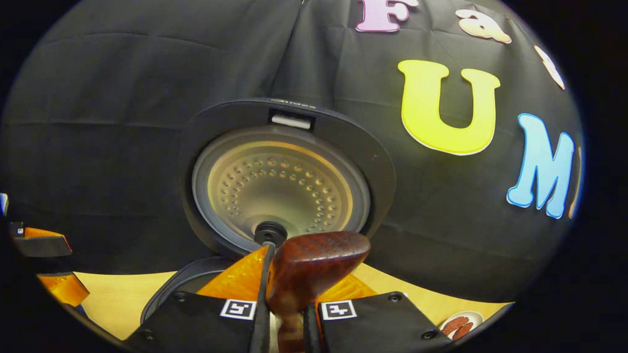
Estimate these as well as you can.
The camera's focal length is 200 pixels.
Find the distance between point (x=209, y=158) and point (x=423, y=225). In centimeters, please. About 55.2cm.
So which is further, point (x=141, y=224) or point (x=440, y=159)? Point (x=141, y=224) is deeper.
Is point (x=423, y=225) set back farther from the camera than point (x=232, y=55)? No.
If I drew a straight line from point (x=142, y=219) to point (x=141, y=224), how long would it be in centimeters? 2.7cm
